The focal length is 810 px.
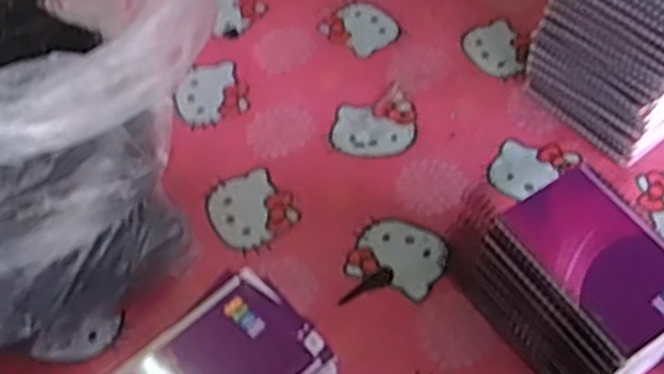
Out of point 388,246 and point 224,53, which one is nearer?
point 388,246

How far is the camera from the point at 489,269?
0.621 m

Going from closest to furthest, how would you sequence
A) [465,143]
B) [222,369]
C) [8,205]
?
[222,369]
[8,205]
[465,143]

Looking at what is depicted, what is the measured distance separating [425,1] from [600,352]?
0.503m

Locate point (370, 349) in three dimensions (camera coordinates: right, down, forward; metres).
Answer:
(0.032, 0.130, 0.664)

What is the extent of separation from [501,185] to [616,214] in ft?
0.614

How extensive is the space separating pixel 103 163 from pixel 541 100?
42.7 centimetres

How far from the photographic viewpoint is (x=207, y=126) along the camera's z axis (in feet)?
2.692

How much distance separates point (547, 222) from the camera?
0.588 meters

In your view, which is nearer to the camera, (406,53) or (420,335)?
(420,335)

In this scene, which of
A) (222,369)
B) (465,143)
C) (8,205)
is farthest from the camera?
(465,143)

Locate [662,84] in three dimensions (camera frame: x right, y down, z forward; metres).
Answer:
(0.283, -0.088, 0.679)

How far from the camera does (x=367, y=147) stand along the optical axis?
31.24 inches

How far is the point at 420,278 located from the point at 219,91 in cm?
29.7

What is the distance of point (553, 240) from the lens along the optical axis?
57.5 cm

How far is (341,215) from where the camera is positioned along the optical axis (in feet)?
2.460

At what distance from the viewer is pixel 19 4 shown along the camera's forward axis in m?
0.708

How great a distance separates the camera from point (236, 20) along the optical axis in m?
0.907

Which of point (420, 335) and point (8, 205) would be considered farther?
point (420, 335)

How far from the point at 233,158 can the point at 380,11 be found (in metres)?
0.256

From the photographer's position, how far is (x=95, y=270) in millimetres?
666

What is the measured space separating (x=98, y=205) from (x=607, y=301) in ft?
1.269

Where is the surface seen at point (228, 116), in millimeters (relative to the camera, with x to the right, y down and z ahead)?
(-103, -72, 826)
